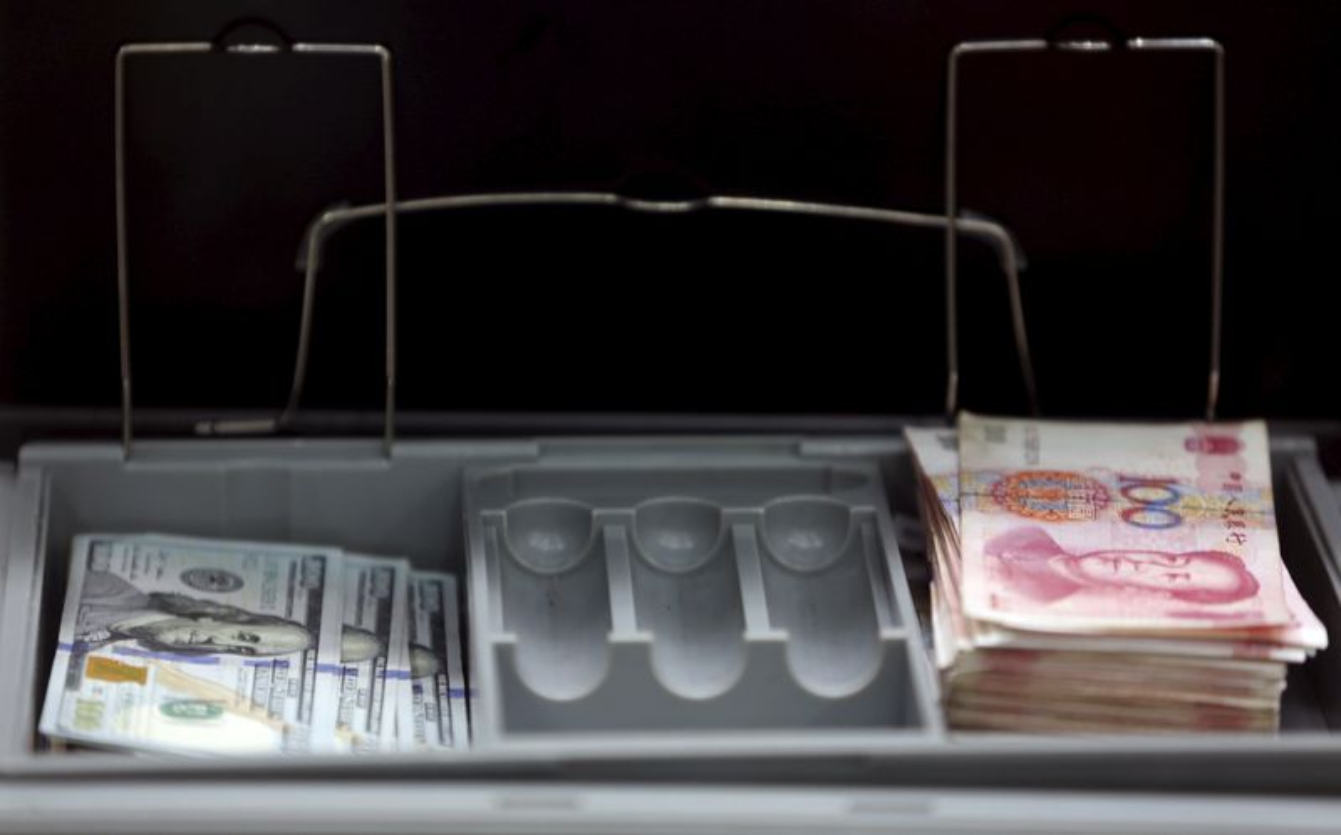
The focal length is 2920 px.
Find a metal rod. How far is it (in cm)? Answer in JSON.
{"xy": [644, 205], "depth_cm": 80.4}
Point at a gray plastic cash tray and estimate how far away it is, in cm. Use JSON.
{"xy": [691, 599], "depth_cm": 77.6}
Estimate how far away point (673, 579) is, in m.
0.78
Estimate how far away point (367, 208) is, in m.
0.80
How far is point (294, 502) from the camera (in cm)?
80.0
